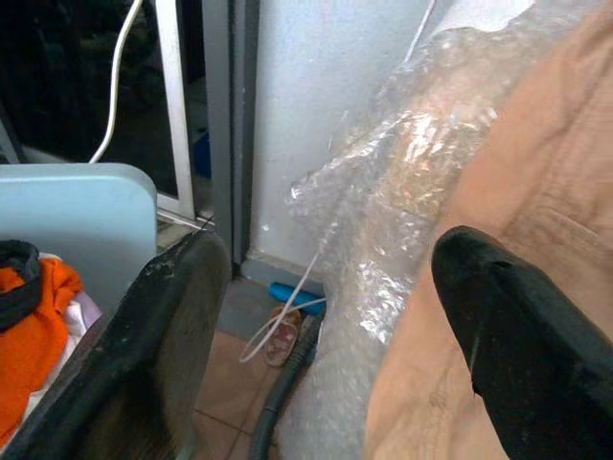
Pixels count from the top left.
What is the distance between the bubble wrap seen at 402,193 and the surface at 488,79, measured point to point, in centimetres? 5.3 cm
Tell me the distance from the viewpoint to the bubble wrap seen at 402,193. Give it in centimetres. 16.1 cm
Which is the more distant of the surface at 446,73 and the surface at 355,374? The surface at 355,374
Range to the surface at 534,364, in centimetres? 6.3 cm
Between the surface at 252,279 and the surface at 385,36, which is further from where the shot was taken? The surface at 252,279
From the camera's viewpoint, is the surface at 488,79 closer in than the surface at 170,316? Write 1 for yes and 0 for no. 0
